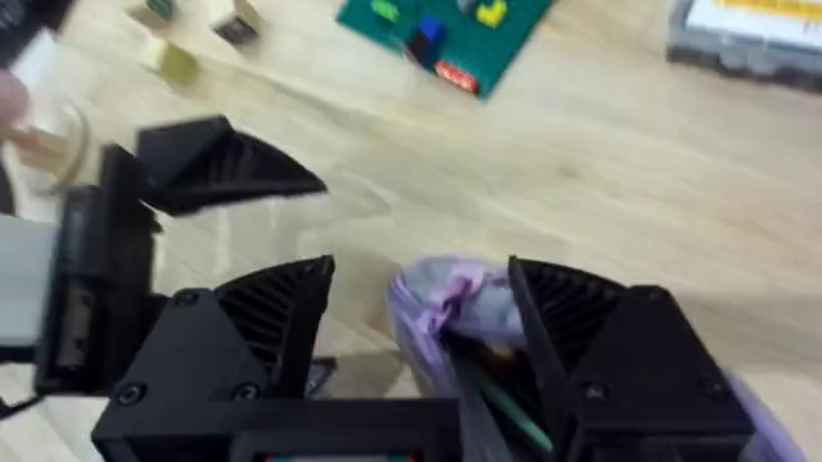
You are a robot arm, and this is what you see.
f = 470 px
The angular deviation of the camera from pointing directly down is 27 degrees.
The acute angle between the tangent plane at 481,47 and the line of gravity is 88 degrees.
